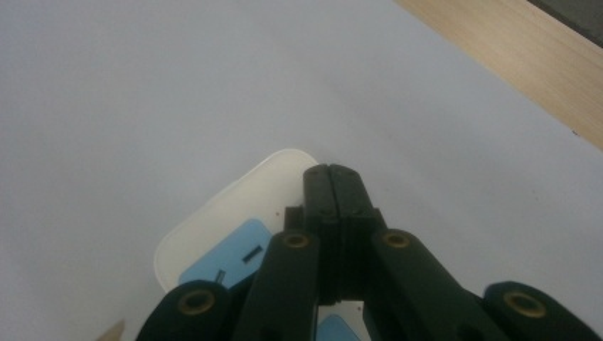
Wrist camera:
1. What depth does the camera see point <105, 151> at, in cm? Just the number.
15.1
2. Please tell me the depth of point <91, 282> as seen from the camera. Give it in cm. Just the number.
13.1
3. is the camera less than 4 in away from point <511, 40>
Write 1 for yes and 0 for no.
0
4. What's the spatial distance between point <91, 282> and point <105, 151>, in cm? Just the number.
6.1
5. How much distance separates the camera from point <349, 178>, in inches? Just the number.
3.9
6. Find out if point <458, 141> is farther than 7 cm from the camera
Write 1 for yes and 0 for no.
1
